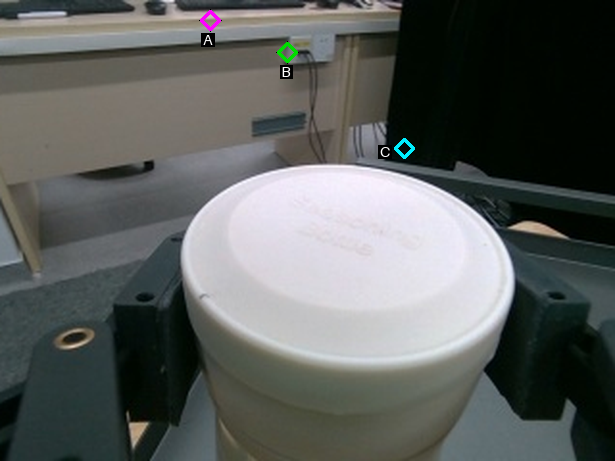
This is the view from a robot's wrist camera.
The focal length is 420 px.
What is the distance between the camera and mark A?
4.1 feet
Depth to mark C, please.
5.0 feet
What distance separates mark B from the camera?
4.5 feet
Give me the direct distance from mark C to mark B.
1.7 feet
